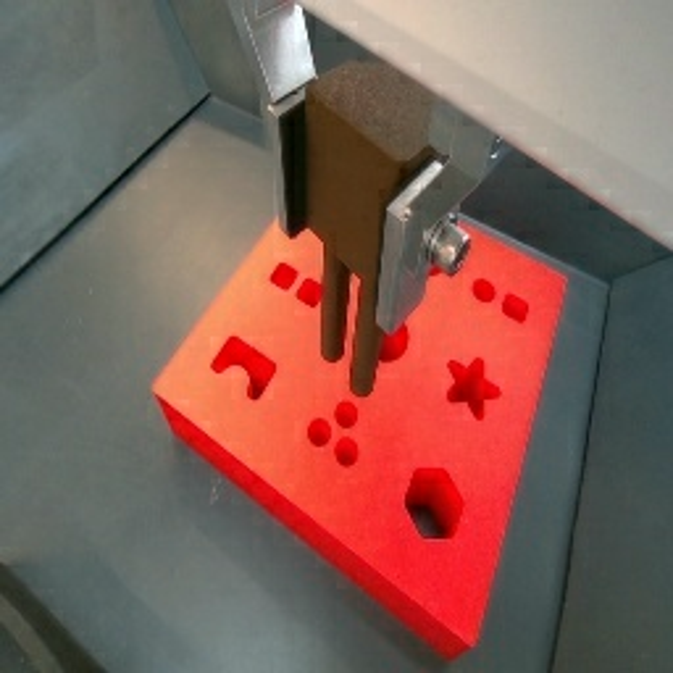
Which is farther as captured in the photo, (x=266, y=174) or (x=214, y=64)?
(x=214, y=64)

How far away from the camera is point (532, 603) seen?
266 mm

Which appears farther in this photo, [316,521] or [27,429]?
[27,429]

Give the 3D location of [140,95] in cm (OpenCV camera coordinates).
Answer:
(-21.7, -20.8, 46.9)

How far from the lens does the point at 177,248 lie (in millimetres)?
405

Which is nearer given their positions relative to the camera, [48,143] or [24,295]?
[24,295]

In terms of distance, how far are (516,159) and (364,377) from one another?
0.928ft

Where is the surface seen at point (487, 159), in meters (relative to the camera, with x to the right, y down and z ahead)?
(0.038, -0.032, 0.097)

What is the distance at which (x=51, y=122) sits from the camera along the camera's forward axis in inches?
16.23

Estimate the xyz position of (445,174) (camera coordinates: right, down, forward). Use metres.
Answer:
(0.030, -0.032, 0.107)

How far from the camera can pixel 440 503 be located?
0.274 meters

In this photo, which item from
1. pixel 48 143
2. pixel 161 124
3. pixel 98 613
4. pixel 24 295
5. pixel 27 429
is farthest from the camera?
pixel 161 124

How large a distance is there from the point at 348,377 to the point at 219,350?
0.092m

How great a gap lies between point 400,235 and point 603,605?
0.244 metres

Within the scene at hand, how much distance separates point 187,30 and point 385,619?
52.5 centimetres

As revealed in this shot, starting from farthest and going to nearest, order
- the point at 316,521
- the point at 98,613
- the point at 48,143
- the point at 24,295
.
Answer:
the point at 48,143 > the point at 24,295 > the point at 98,613 > the point at 316,521

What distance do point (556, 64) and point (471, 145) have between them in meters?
0.038

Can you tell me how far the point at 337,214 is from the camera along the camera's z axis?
0.464 ft

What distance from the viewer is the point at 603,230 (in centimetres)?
36.9

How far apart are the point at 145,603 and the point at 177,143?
37.6cm

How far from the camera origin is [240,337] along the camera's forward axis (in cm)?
29.7

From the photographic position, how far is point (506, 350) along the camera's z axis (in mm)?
295

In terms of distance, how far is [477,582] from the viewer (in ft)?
0.737
